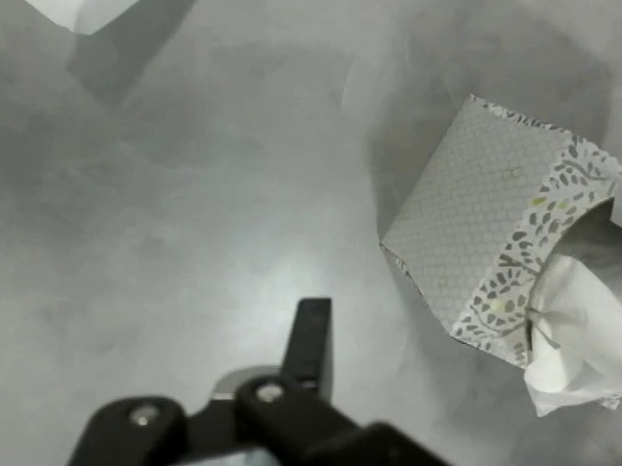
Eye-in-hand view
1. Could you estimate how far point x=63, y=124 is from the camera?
39.7cm
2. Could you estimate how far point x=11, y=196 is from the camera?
40.4cm
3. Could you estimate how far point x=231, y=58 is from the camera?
39.9cm
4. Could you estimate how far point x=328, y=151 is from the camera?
42.3cm
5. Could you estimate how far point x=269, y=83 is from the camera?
40.6cm
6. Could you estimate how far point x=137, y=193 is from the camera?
41.4cm
